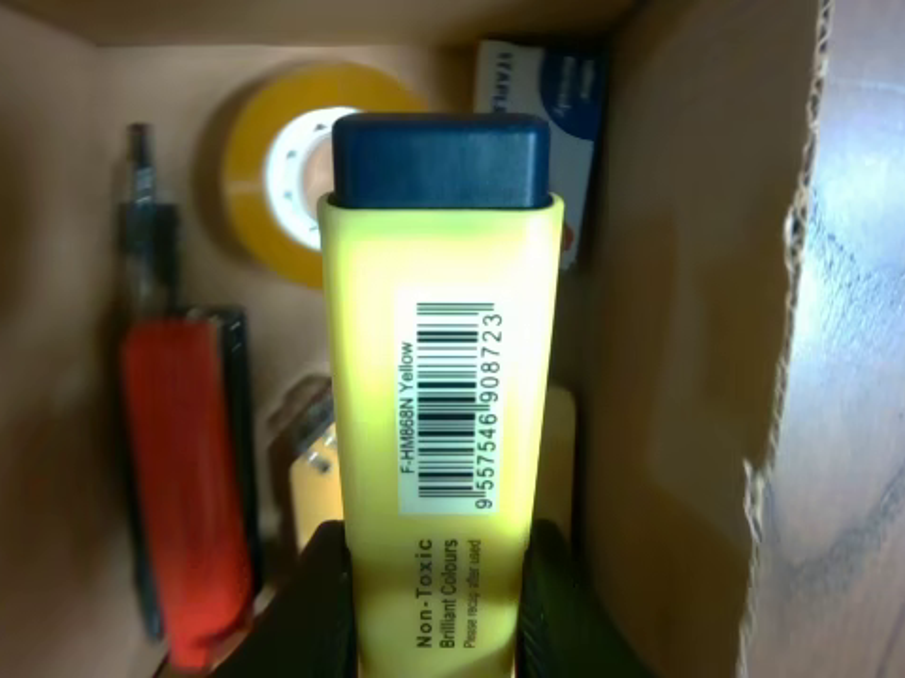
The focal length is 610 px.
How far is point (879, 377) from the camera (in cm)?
18.2
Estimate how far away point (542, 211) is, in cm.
6.4
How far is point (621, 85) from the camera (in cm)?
13.9
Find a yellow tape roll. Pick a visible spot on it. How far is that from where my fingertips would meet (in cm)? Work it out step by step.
Where the fingertips would meet: at (426, 556), depth ~ 9.5 cm
Yellow tape roll: at (321, 93), depth ~ 14.7 cm
Ahead = object depth - fingertip depth = 14.7 - 9.5 = 5.2 cm
Right of the fingertips ~ -2.6 cm
Down from the fingertips ~ -9.3 cm
Total distance = sqrt(ahead**2 + right**2 + down**2) = sqrt(5.2**2 + (-2.6)**2 + (-9.3)**2) = 11.0 cm
